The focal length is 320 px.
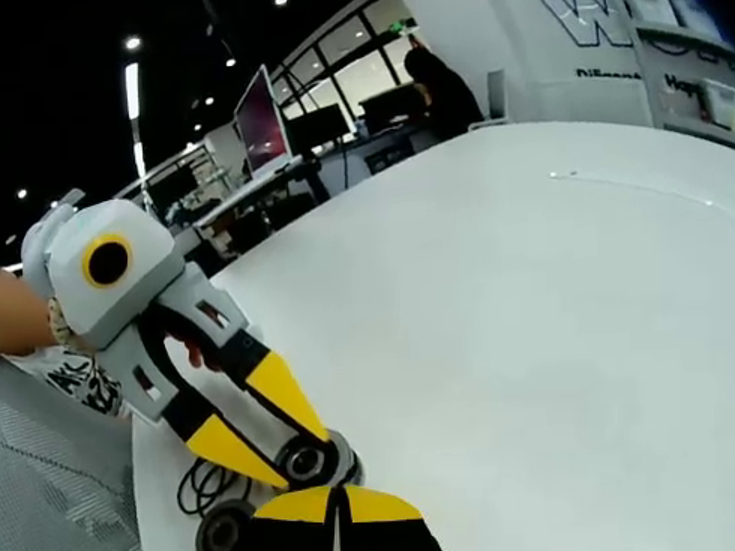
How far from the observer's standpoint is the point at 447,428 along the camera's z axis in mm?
136

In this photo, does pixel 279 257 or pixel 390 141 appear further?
pixel 390 141

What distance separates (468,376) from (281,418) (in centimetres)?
10.0

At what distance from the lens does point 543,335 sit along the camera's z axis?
0.162 metres

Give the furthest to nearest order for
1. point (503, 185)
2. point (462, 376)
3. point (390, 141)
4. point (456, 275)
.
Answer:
point (390, 141), point (503, 185), point (456, 275), point (462, 376)

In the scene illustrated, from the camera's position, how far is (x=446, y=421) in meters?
0.140

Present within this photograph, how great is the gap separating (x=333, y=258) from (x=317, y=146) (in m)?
2.219

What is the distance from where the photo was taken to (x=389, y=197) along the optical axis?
0.526 meters

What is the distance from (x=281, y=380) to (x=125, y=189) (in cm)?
520.8

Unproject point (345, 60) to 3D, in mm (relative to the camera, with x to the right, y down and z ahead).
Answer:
(-178, -2504, 3050)

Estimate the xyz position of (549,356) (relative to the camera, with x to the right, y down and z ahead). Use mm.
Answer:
(100, 40, 148)

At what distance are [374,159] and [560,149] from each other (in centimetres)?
158.7

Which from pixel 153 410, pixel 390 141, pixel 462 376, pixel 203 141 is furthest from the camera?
pixel 203 141

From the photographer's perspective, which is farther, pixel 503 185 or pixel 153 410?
pixel 503 185

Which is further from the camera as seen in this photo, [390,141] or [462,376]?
[390,141]

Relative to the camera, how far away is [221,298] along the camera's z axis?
6.20 inches

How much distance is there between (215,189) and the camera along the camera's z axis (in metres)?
3.652

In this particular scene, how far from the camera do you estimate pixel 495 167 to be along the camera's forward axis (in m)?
0.483

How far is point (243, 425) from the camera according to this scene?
183 millimetres

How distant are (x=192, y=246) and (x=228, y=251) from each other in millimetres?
428

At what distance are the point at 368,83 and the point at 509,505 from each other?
376.1 centimetres

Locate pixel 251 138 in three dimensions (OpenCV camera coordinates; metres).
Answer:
(-0.298, -0.378, 0.757)

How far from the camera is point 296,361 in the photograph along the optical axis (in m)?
0.226
